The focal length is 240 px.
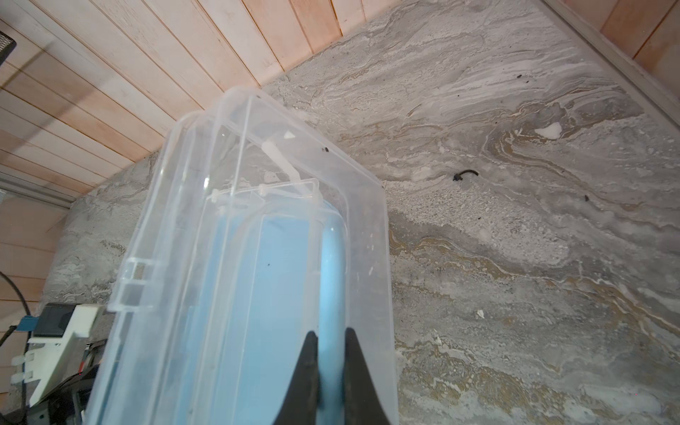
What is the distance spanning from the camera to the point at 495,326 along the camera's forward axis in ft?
0.702

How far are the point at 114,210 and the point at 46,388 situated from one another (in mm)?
448

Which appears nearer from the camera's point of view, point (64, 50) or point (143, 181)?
point (64, 50)

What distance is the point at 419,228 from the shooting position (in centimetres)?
27.1

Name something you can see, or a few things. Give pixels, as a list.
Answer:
- see-through lid (257, 228)

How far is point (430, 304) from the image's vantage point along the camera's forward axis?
0.789 feet

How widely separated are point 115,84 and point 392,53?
549 millimetres

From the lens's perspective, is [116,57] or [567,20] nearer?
[567,20]

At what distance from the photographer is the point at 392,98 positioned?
0.348 meters

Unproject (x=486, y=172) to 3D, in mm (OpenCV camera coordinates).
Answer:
(180, -37, 261)

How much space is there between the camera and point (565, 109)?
0.822 feet

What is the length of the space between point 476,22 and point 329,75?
0.225m

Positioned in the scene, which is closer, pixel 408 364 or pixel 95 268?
pixel 408 364

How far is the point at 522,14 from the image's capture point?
308mm

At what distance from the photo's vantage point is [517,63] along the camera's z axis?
0.290 meters

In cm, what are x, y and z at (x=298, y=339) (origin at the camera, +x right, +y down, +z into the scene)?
(-1.4, 6.9, 13.3)

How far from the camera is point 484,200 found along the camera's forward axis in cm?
25.2

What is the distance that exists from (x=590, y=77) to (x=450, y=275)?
24.7 cm
